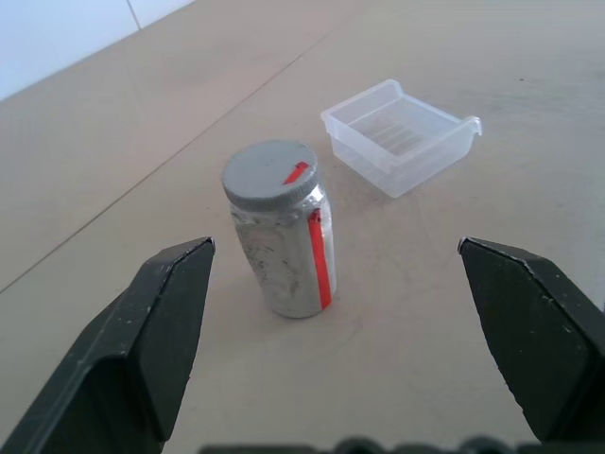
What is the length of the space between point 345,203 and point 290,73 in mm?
250

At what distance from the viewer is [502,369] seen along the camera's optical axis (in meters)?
0.083

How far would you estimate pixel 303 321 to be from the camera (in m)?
0.238

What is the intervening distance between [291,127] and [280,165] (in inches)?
8.84

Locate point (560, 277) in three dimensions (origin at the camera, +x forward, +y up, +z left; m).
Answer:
(0.072, -0.010, -0.051)

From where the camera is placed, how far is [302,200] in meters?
0.178

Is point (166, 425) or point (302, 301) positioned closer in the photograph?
point (166, 425)

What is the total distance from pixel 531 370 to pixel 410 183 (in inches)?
9.53

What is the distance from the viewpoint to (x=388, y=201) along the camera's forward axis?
29.9cm

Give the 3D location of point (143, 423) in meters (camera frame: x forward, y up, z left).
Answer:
(0.066, -0.035, 0.029)

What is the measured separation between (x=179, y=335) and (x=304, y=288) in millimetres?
143

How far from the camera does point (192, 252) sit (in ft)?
0.287

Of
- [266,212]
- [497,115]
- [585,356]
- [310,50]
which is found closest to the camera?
[585,356]

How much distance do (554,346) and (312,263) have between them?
0.473ft

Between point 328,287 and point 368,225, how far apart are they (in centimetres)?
7.8

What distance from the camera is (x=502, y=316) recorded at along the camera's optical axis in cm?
8.3

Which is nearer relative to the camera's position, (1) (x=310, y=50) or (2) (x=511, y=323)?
(2) (x=511, y=323)

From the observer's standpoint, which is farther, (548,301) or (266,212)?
(266,212)

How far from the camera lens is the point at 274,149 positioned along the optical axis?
0.617ft

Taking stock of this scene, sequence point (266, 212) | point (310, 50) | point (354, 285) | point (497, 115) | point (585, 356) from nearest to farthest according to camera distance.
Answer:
point (585, 356), point (266, 212), point (354, 285), point (497, 115), point (310, 50)

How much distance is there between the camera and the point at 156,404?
0.211ft

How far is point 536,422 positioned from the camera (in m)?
0.071

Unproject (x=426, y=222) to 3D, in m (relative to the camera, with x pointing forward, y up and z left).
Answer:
(0.278, 0.004, -0.092)
